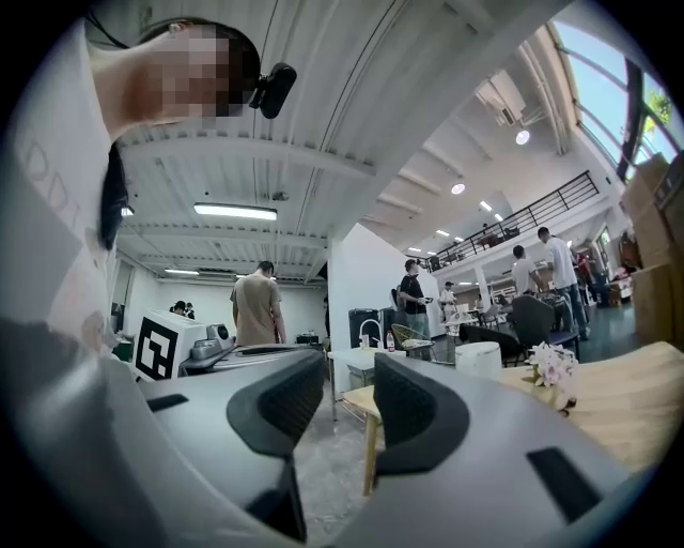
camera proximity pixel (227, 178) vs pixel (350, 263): pixel (227, 178)
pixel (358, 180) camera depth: 1.89 meters
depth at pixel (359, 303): 3.11 meters
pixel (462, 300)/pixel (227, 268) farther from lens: pixel (462, 300)
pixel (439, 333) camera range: 3.94 meters
